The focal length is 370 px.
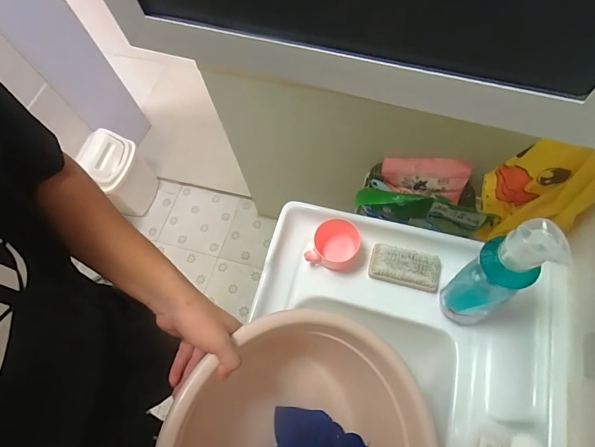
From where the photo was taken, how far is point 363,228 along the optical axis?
67.2cm

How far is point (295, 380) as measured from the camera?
22.90 inches

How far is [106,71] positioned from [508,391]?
1727 millimetres

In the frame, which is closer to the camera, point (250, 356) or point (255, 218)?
point (250, 356)

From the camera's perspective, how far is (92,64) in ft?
4.896

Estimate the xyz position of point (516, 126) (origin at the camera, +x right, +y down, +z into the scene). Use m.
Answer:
(0.215, -0.095, 0.359)

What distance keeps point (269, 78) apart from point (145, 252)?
571mm

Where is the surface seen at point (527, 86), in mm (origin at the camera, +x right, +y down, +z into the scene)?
(203, -121, 323)

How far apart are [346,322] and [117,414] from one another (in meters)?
0.353

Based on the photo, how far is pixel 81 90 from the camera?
1603 mm

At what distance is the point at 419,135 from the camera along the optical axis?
91.1cm

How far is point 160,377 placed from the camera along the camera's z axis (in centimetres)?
55.6

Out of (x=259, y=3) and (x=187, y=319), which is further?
(x=187, y=319)

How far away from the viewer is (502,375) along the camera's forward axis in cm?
56.9

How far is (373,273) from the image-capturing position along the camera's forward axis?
0.630 m

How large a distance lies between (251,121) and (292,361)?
66.6cm

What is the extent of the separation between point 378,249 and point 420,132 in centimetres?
40.9

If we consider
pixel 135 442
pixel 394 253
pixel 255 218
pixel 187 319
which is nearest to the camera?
pixel 187 319

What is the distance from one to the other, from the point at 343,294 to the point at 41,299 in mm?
460

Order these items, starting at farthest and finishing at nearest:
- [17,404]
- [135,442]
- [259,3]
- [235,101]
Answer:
[235,101] → [135,442] → [17,404] → [259,3]

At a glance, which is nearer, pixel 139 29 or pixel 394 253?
pixel 139 29

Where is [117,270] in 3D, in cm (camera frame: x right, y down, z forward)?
(-20.1, 5.2, 40.7)

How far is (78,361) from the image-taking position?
20.07 inches
